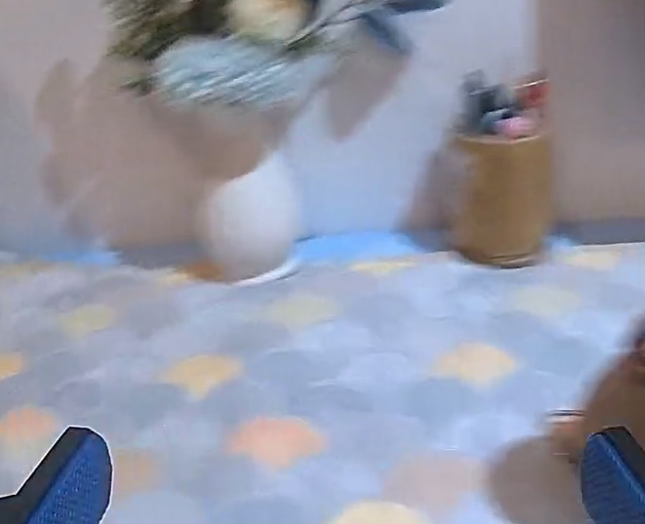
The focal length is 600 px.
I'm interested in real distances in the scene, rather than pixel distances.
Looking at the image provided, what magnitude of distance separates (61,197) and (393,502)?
19.21 inches

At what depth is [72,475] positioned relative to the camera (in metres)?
0.093

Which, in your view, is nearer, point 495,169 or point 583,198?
point 495,169

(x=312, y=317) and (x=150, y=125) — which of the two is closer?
(x=312, y=317)

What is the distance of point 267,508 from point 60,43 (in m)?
0.472

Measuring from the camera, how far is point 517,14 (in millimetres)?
485

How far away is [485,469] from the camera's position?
0.321 meters

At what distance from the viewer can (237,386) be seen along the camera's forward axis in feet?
1.347

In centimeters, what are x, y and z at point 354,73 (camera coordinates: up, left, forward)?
(17.1, -2.9, 52.8)

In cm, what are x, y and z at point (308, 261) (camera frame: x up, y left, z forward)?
(0.1, 1.3, 55.9)

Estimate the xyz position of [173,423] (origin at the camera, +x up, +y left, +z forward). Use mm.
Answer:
(-108, 100, 385)

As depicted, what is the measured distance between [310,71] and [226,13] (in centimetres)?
12.2

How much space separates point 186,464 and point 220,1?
33.3 centimetres

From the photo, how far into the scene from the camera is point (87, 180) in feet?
1.975

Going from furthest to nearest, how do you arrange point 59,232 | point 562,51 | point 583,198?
point 59,232
point 583,198
point 562,51

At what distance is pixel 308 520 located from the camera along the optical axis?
30.6 centimetres

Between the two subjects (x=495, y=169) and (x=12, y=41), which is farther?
(x=12, y=41)

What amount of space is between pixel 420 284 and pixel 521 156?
0.134m

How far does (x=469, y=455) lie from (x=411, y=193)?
0.308 metres

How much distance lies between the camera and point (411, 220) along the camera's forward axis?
1.956 feet

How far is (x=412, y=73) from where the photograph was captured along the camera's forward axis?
523 millimetres

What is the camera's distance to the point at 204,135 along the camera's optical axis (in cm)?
48.4

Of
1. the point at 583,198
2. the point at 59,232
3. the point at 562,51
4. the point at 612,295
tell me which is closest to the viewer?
the point at 612,295
